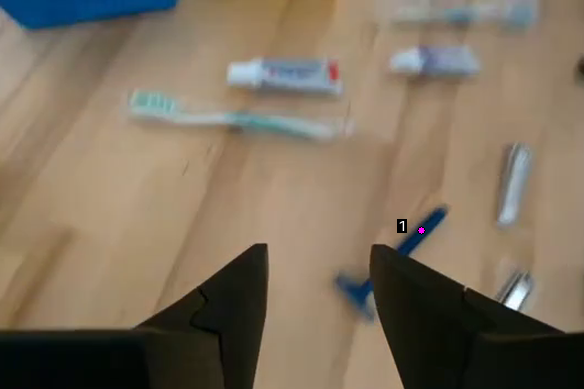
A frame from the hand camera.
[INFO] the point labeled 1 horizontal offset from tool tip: 9.4 cm right.
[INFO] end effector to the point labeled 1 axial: 16.0 cm.
